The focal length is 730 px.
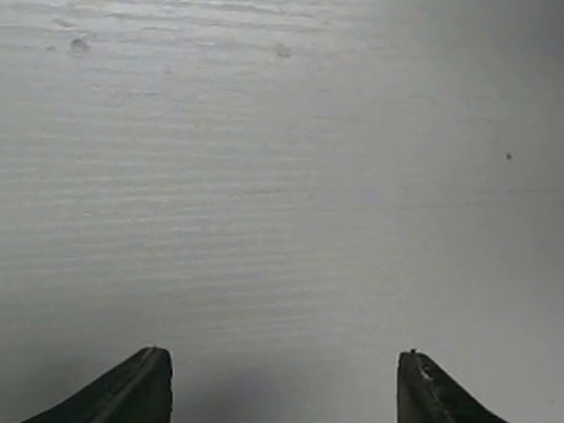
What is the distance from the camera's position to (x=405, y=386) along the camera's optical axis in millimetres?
125

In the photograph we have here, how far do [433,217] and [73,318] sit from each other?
0.109 meters

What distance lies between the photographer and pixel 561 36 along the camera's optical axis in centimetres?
22.5

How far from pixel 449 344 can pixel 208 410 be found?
0.258ft

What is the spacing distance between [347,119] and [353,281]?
4.7cm

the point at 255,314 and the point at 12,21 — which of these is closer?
the point at 12,21

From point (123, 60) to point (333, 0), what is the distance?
0.060 meters

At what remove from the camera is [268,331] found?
214mm

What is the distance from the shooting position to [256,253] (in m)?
0.210

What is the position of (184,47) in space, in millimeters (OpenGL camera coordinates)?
(-26, 43, -200)

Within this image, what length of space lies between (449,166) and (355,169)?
0.030 m

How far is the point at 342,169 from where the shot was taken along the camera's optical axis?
0.213 metres

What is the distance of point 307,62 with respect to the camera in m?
0.208

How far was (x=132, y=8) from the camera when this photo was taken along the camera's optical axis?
0.643 feet

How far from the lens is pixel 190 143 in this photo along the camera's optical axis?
0.202 meters

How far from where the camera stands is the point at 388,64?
213 millimetres

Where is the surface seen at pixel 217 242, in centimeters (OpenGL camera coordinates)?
(-1.8, -0.9, -20.7)

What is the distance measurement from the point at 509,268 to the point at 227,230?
9.2cm

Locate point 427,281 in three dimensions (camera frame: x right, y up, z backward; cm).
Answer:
(4.5, -2.2, -22.3)

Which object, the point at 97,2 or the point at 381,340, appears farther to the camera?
the point at 381,340
